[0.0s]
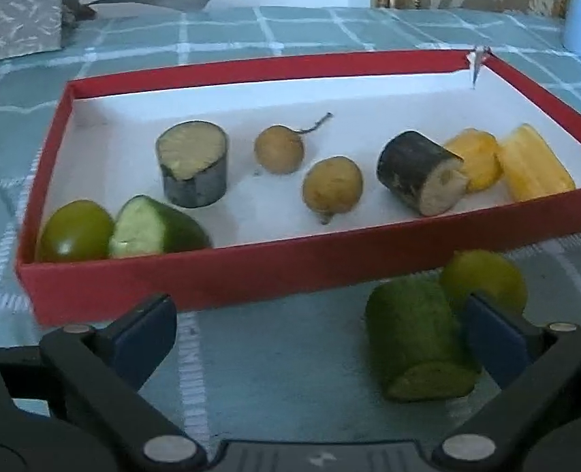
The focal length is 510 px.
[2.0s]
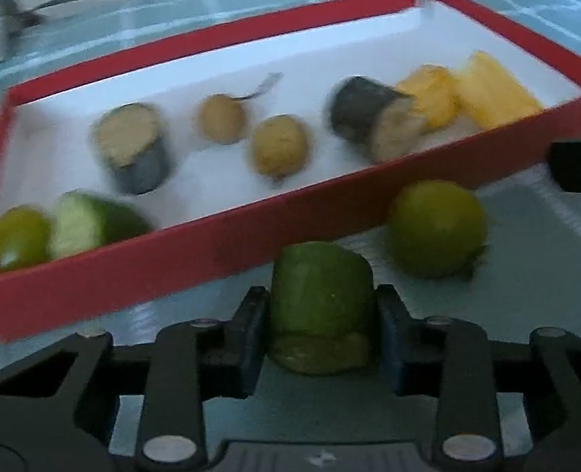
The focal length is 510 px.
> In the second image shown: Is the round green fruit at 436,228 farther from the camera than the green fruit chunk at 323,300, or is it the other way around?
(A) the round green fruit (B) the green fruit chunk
(A)
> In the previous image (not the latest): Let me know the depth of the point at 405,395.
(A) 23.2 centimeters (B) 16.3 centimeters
(B)
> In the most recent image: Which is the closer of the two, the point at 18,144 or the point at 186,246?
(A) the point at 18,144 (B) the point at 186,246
(B)
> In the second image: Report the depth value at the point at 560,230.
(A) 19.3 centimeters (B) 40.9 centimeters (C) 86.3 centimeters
(A)
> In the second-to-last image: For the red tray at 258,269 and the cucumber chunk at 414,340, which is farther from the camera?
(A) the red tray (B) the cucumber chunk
(A)
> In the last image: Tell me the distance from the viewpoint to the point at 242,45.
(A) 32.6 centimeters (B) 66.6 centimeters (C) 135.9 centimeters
(A)
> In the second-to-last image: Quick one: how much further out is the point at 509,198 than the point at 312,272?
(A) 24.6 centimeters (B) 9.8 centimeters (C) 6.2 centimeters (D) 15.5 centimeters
(C)
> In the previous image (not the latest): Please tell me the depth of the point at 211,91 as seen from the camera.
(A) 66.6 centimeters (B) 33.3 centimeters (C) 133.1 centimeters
(B)
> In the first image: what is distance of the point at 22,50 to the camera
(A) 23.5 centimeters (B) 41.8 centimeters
(B)
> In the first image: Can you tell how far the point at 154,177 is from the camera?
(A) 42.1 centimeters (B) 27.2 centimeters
(B)
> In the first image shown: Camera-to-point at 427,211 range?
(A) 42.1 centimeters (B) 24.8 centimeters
(B)
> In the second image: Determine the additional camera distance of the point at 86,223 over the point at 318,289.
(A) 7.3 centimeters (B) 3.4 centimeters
(B)
